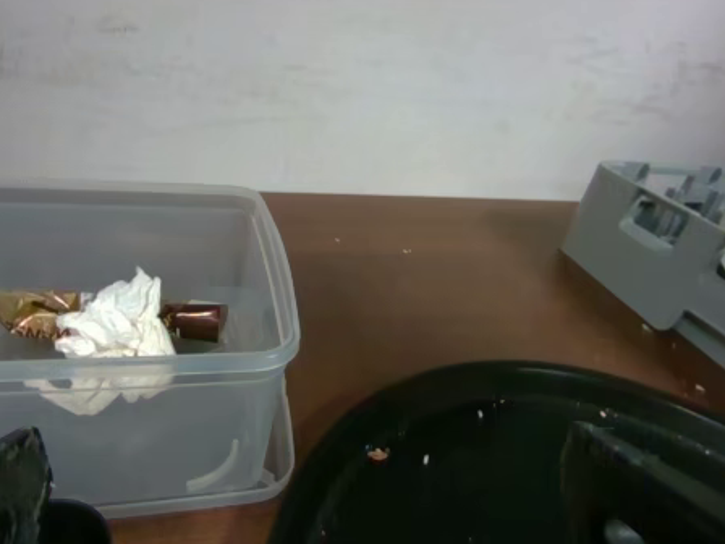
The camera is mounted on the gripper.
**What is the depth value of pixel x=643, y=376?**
17.0 in

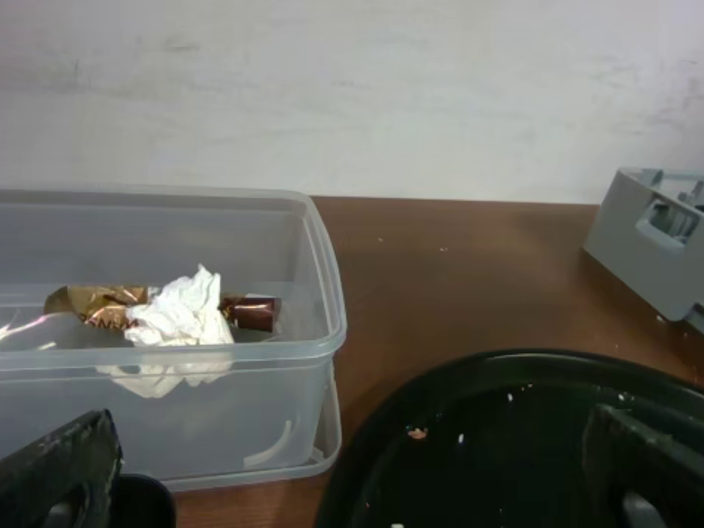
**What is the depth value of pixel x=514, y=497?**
10.9 in

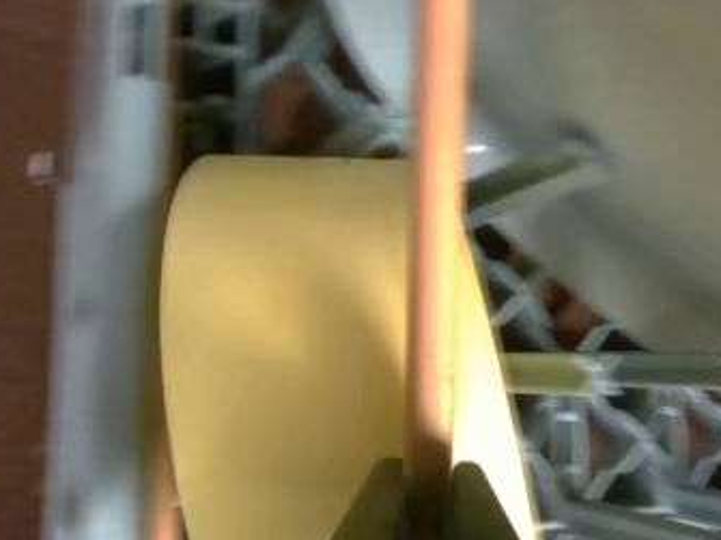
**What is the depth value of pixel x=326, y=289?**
4.6 in

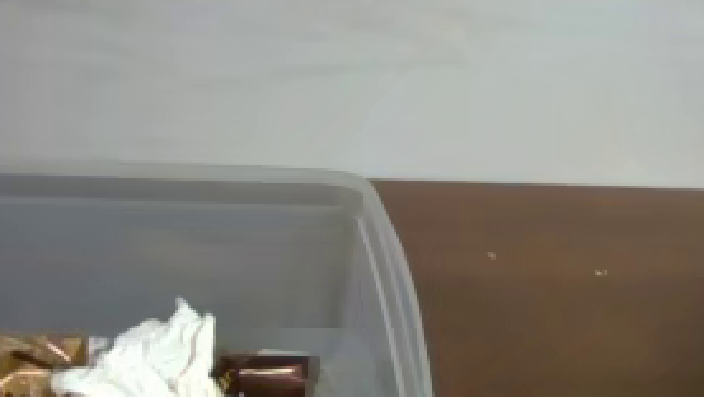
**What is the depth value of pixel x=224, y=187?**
14.5 in

